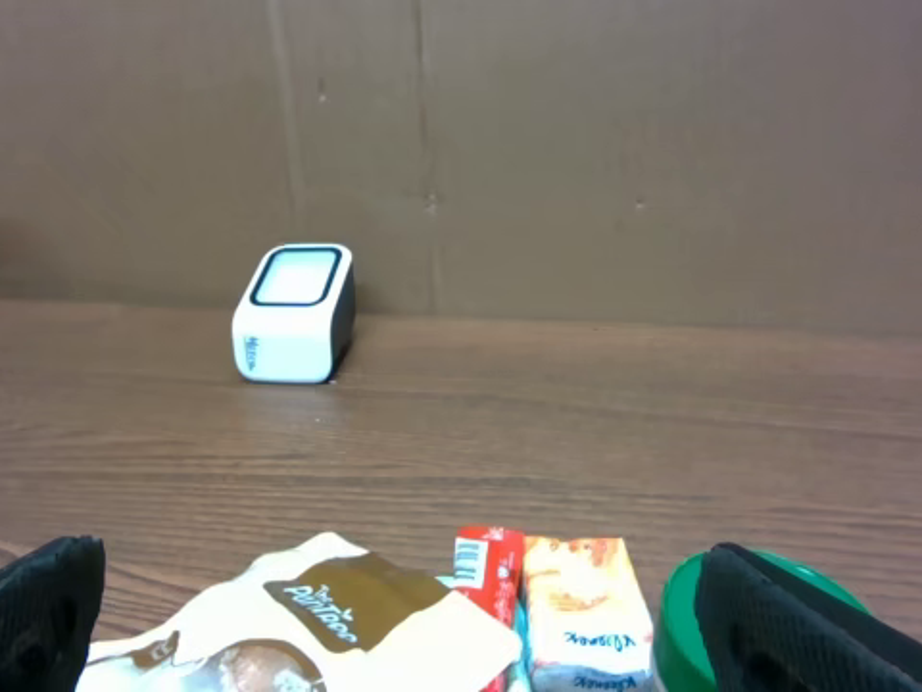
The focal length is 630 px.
**Before grasping the beige snack pouch @ [327, 623], what lateral and vertical alignment move is needed, in meters?**
Move 0.033 m left and 0.151 m down to align with the beige snack pouch @ [327, 623].

**What distance is the red packet from the robot's fingertips, in meters?**
Around 0.226 m to the red packet.

**Along the direction of approach, how far does the beige snack pouch @ [327, 623] lie ahead of the tips, in meters?**
0.122 m from the fingertips.

